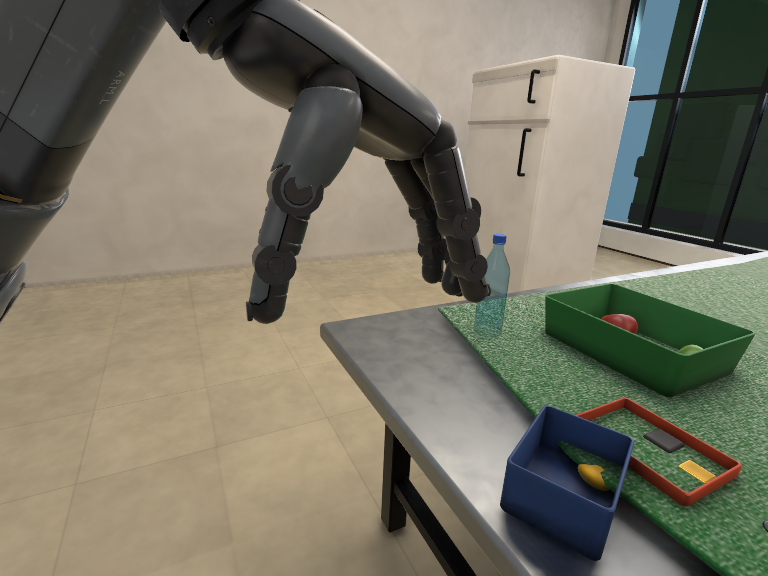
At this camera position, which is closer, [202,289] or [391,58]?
[202,289]

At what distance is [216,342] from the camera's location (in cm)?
268.6

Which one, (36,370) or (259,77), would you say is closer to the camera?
(259,77)

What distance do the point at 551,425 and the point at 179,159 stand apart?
385.5cm

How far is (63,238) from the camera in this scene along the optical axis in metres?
3.47

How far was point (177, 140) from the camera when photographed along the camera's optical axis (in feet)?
11.83

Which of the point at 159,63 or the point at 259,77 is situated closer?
the point at 259,77

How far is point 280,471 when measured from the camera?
167.5 centimetres

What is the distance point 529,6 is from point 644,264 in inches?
127.65

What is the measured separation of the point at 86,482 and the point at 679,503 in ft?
6.23

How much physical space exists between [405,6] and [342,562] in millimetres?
4600

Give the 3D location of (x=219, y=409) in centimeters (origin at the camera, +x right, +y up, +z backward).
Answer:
(-80.6, -59.5, -203.6)

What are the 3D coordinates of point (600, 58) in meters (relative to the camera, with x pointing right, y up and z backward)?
(2.812, 2.980, -5.399)

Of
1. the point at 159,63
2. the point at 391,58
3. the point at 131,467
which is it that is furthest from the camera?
the point at 391,58

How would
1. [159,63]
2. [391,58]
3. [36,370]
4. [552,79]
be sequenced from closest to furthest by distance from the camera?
[36,370]
[552,79]
[159,63]
[391,58]

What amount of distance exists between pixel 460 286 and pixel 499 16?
5.41m

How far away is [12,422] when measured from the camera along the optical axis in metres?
1.89

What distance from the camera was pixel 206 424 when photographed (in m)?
1.93

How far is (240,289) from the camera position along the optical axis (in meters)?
3.62

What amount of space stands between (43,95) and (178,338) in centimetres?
276.1

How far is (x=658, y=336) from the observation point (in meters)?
1.11

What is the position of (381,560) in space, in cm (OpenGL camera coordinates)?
(-0.8, -87.6, -133.7)

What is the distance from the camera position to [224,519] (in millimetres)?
1457
